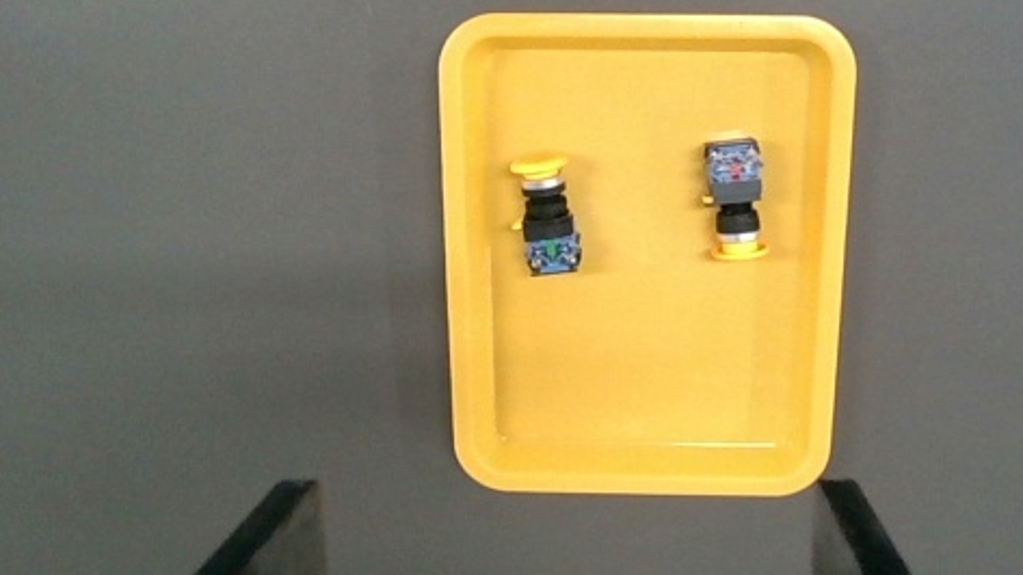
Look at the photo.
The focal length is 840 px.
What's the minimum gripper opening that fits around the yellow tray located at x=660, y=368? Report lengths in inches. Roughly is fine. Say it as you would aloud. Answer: Ten inches
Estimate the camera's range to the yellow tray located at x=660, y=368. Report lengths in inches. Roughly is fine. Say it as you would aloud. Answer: Twenty-four inches
